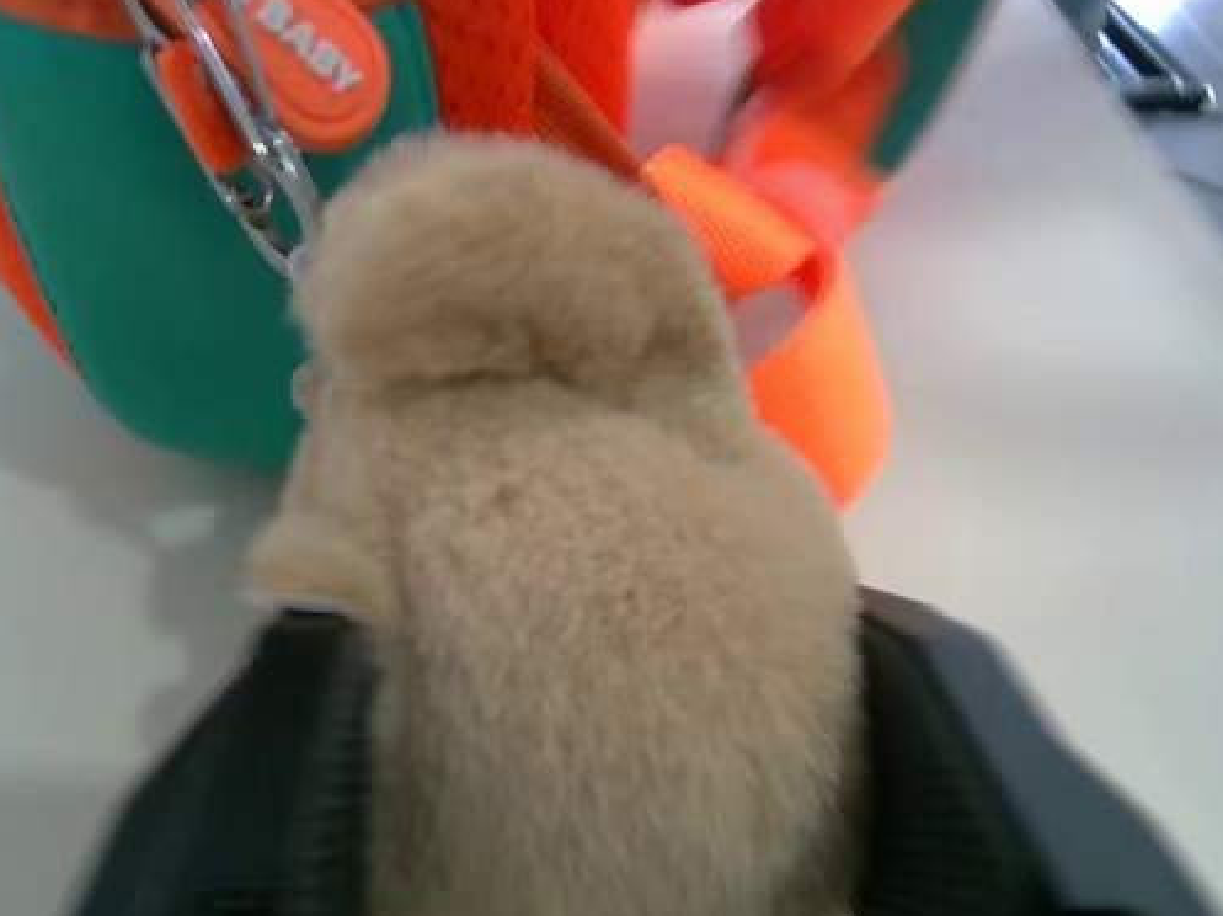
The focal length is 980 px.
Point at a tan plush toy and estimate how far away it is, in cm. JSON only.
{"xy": [591, 567], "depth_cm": 7.8}
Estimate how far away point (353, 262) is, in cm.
8.5
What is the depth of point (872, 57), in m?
0.176
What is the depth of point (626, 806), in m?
0.073
